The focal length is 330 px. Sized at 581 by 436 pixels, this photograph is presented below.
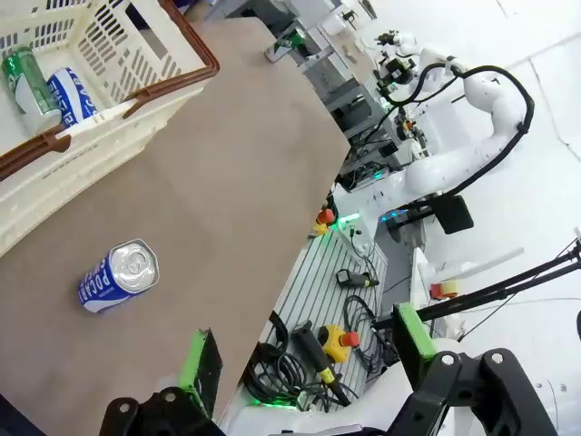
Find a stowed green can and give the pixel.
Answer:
(26, 74)

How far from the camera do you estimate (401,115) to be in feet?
9.972

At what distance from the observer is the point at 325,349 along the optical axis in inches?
32.01

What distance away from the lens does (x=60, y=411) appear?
10.17 inches

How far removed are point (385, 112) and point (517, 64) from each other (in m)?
2.685

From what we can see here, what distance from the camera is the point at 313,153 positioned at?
957mm

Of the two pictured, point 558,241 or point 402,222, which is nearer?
point 558,241

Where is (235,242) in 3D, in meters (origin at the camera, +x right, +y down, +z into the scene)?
(-0.112, 0.011, 0.579)

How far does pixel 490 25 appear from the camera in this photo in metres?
3.285

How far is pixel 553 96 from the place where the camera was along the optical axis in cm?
341.7

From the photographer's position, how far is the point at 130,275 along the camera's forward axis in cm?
27.0

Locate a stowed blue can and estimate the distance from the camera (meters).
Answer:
[77,91], 0.342 meters

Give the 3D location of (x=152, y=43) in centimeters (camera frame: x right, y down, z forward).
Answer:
(-31.0, -40.9, 56.6)

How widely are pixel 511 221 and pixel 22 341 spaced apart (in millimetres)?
4323

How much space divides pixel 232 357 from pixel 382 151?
9.805 ft

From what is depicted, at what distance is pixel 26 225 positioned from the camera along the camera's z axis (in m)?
0.277

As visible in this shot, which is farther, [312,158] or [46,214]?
[312,158]

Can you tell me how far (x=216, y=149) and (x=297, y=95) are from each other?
20.79 inches
